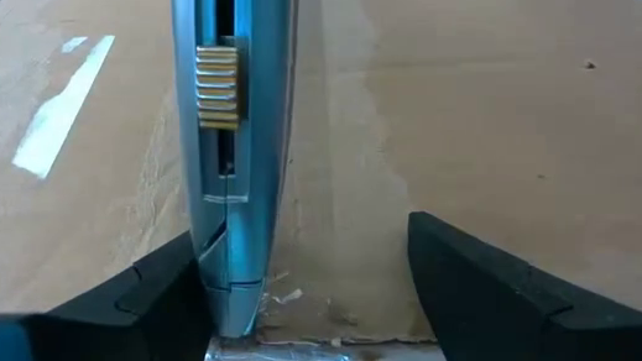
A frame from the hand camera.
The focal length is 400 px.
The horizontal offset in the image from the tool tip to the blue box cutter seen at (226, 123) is 0.7 in left.
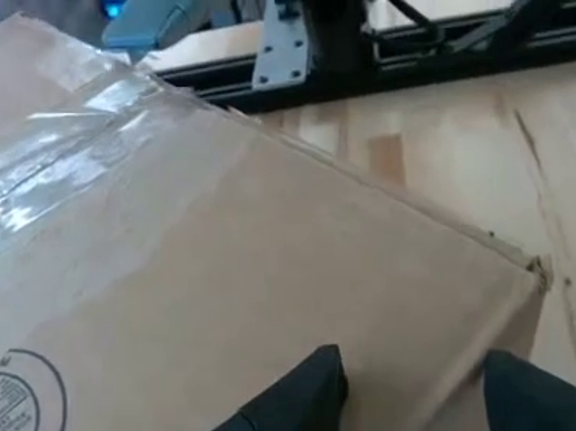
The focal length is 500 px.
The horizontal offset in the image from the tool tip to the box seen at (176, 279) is 2.4 in left.
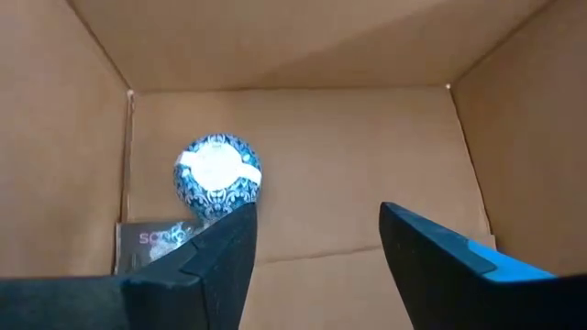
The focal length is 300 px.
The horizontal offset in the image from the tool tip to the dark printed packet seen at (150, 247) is 4.7 in left.
